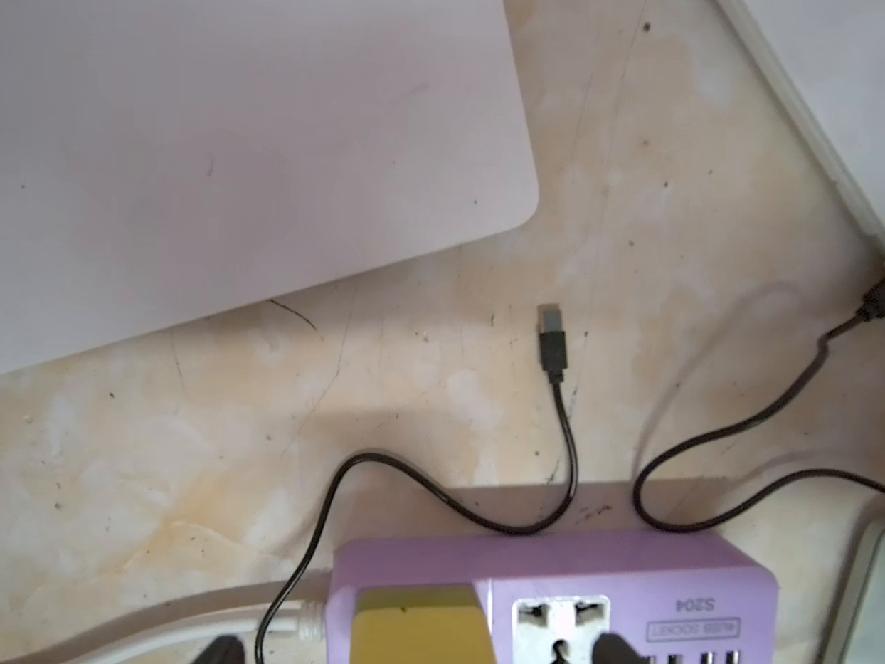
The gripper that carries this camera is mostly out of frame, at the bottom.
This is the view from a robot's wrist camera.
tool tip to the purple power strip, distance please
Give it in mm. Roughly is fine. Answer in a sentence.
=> The separation between the fingertips and the purple power strip measures 120 millimetres.
